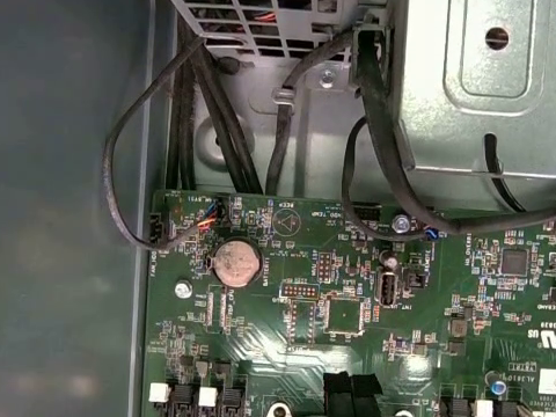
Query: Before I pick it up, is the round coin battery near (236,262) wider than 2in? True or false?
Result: false
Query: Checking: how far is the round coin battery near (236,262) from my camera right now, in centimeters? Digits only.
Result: 19.7
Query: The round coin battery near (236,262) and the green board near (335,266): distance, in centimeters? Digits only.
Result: 4.3
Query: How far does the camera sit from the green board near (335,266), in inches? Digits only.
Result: 8.0
